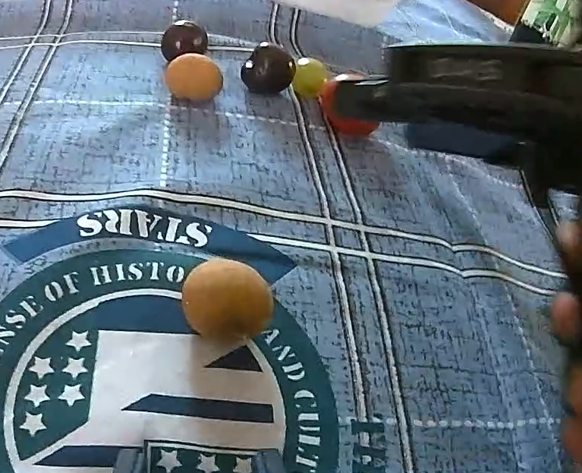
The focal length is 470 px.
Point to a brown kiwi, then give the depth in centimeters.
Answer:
[227,301], 13.5 centimeters

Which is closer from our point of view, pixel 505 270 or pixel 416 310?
pixel 416 310

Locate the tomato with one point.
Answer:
[354, 125]

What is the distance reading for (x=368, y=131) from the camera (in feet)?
0.823

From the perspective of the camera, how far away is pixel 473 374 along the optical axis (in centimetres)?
16.9

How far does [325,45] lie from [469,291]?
0.216 metres

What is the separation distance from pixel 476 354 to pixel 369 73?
0.719 feet

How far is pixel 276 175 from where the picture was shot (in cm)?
20.7

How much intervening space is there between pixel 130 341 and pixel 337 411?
0.070m

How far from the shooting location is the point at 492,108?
128 millimetres

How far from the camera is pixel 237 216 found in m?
0.185

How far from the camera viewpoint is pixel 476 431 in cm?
15.3

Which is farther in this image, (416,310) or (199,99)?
(199,99)

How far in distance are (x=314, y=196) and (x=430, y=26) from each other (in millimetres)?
383

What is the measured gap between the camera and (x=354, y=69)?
321mm

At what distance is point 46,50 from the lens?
0.793 ft

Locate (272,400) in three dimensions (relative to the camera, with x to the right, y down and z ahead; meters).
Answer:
(-0.005, 0.050, 0.138)

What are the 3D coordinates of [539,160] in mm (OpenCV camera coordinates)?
(81, -28, 135)

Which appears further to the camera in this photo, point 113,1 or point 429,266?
point 113,1
